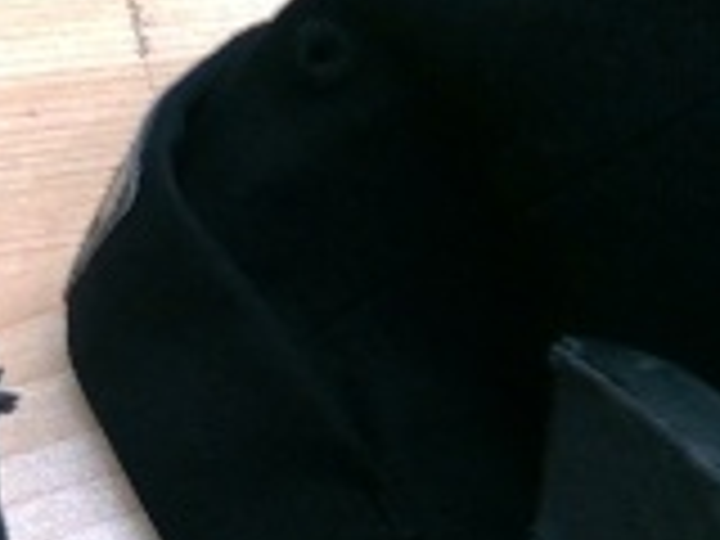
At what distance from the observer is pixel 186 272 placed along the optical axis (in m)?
0.132

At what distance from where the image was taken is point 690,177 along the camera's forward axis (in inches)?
4.28

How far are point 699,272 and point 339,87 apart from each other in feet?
0.170

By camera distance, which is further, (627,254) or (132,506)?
(132,506)

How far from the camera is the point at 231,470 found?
0.136 meters

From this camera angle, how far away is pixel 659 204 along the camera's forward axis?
111 mm

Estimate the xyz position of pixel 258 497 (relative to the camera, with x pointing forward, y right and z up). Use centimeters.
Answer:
(13.5, -1.4, -3.2)

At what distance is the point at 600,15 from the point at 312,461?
6.6 centimetres

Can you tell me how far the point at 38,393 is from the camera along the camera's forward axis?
0.145 m

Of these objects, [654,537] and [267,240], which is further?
[267,240]

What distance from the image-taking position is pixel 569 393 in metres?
0.100

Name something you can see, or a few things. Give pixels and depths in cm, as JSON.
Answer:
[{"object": "dark cap", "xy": [681, 150], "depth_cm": 10.8}]

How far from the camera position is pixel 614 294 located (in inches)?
3.92

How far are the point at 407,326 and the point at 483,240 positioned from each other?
1.5 centimetres

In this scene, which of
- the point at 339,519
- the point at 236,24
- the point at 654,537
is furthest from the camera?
the point at 236,24

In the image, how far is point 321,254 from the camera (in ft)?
0.437

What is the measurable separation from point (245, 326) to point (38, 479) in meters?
0.040

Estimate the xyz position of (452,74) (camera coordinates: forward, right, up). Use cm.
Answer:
(11.9, 1.0, 2.2)
